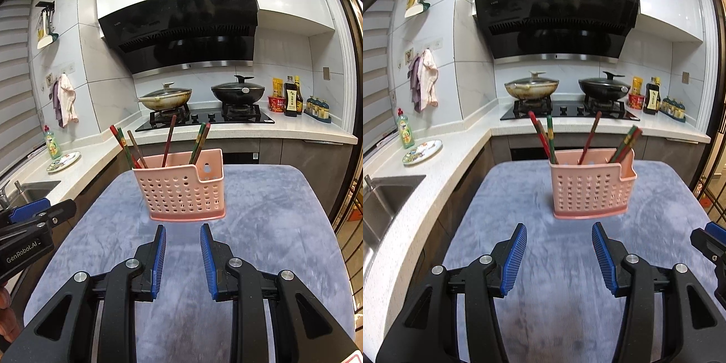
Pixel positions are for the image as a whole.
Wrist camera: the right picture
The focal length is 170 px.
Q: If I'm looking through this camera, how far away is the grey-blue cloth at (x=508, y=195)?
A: approximately 0.475 m
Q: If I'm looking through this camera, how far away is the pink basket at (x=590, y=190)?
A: approximately 0.339 m
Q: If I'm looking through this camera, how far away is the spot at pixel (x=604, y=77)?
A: approximately 1.064 m
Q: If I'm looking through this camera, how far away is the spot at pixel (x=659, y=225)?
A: approximately 0.335 m
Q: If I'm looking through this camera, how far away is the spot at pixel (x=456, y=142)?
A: approximately 0.652 m
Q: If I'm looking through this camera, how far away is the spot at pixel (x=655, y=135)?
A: approximately 0.726 m
